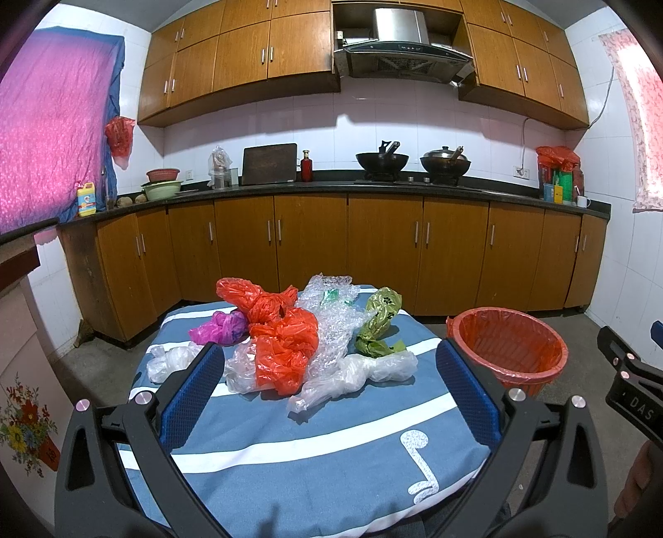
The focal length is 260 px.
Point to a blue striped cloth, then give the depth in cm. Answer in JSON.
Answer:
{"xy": [315, 467], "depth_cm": 21.6}

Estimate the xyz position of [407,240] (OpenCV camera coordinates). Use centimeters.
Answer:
(39.0, -14.5, 126.1)

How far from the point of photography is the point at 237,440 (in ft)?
0.802

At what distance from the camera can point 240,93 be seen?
1.394 meters

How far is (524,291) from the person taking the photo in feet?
4.102

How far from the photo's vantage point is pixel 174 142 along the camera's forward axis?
5.851 feet

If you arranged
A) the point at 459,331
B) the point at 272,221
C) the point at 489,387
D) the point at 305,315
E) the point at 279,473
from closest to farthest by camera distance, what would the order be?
the point at 489,387
the point at 279,473
the point at 305,315
the point at 459,331
the point at 272,221

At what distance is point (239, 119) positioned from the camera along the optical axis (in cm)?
167.7

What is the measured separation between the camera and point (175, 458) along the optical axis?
199mm

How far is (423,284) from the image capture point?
1326 millimetres

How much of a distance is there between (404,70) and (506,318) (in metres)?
1.659

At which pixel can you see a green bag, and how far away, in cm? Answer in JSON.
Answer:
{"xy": [378, 319], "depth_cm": 45.0}

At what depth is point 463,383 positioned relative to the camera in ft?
0.267

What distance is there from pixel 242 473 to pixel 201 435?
82mm

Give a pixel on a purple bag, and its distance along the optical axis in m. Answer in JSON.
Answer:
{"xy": [222, 329], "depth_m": 0.433}

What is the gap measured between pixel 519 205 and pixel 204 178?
7.451 feet

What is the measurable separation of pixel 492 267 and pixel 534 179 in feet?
3.490

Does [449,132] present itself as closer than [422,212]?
No

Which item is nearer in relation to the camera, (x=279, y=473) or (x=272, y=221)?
(x=279, y=473)

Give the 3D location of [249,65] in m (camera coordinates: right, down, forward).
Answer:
(-0.528, -1.322, 1.199)
